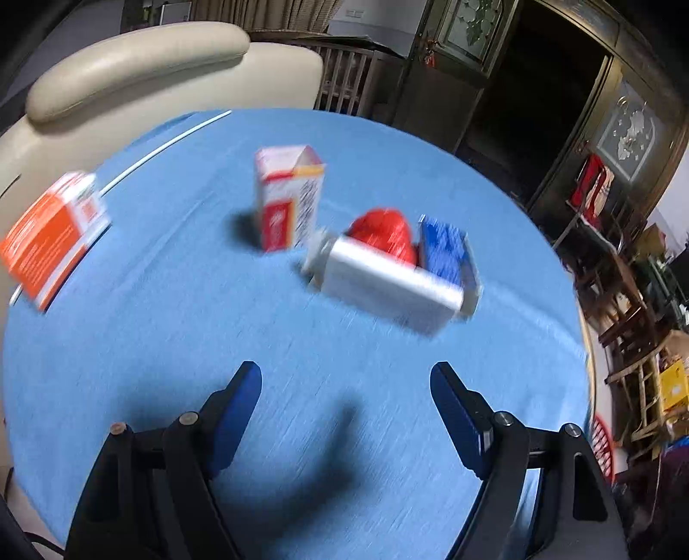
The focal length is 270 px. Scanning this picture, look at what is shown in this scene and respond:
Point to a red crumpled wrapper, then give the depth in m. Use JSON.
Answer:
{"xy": [383, 233], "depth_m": 0.204}

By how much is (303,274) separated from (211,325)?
0.08 m

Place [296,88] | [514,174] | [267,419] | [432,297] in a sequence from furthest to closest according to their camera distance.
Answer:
[514,174] → [296,88] → [432,297] → [267,419]

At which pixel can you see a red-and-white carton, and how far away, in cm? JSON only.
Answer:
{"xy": [287, 198], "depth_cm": 18.5}

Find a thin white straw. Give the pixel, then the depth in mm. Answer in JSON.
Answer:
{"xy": [148, 156], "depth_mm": 288}

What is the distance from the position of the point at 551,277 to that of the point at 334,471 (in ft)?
1.30

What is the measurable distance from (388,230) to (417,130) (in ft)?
6.17

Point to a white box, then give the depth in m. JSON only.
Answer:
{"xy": [388, 282], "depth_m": 0.181}

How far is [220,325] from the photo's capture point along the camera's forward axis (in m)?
0.17

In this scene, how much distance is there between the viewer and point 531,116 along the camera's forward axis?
195.4 cm

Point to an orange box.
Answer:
(52, 235)

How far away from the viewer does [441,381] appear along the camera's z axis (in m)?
0.10

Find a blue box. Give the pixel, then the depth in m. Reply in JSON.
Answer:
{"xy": [446, 252], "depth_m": 0.211}

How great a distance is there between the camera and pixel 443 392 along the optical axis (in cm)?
9.7

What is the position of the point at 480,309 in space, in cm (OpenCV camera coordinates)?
(13.3, 1.3, 23.4)

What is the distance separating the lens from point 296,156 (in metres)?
0.18

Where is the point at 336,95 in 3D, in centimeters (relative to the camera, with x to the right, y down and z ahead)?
(-4.7, -147.7, 155.5)

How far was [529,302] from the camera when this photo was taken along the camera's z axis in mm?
263

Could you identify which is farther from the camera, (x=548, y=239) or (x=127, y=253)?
(x=548, y=239)

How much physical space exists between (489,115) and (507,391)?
3.49m

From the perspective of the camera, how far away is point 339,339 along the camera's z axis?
0.18m

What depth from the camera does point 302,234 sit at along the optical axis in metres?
0.23

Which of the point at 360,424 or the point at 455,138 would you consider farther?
the point at 455,138
